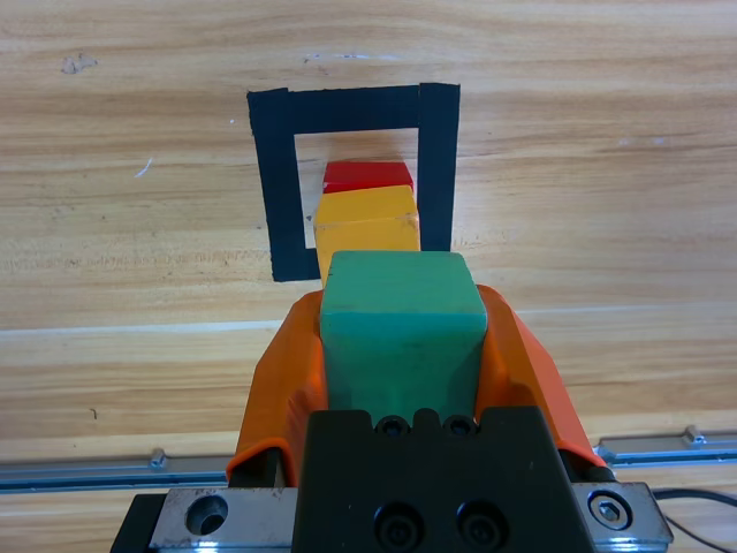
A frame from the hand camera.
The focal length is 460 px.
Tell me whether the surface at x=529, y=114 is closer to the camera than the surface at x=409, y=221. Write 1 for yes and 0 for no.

0

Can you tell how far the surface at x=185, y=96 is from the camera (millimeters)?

217

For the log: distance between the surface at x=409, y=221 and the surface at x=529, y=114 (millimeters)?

107

